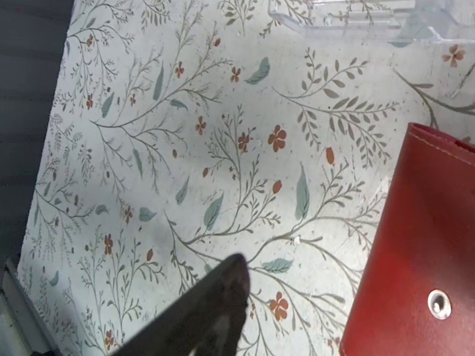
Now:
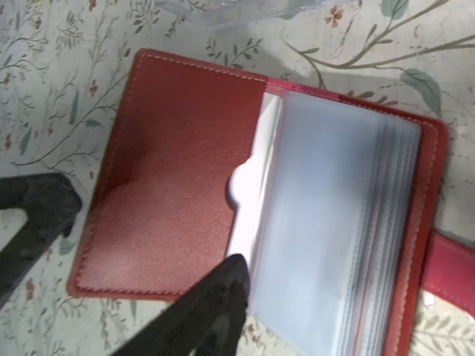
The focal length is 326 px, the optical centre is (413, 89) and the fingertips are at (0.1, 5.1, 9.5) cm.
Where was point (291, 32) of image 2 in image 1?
[403, 61]
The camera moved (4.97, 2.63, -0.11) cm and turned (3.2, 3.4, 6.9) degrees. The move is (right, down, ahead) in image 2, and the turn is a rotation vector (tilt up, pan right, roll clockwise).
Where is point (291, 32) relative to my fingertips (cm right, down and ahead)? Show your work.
In image 1: (403, 61)
Lens distortion: small
Without the rotation = (403, 61) rotated by (-3.2, -3.4, -6.9) degrees = (381, 82)
Shift in x = 381 - 291 = 90 px
Pixels from centre = 381 - 413 = -32 px
Depth = (focal length * move right - pixels from centre * move ahead) / shift = (326 * 4.97 - (-32) * (-0.11)) / 90 = (1620.22 - 3.52) / 90 = 1616.7 / 90 = 18.0 cm
Right of the camera ~ -6.7 cm
Down from the camera ~ -2.9 cm
Offset = (right, down, depth) - fingertips = (-6.7, -2.9, 18.0) - (0.1, 5.1, 9.5) = (-6.8, -8.0, 8.5) cm
Between the fingers? no
